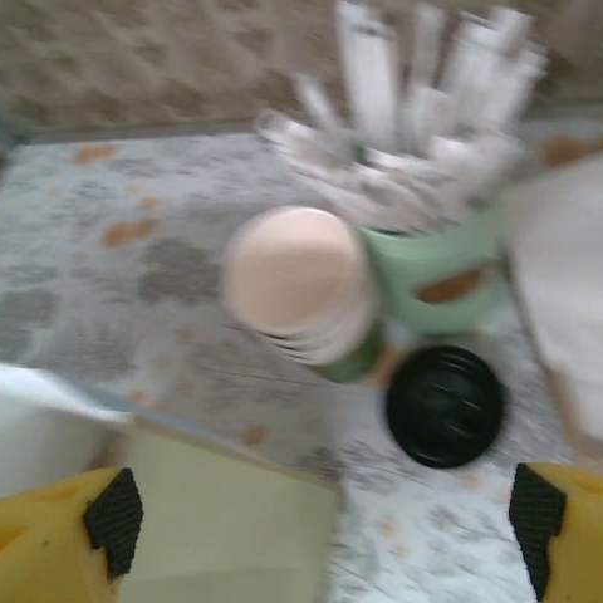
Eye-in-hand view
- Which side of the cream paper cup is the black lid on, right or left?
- Right.
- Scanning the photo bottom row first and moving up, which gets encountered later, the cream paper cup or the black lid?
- The cream paper cup.
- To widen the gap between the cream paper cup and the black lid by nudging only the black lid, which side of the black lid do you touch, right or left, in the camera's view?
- Left.
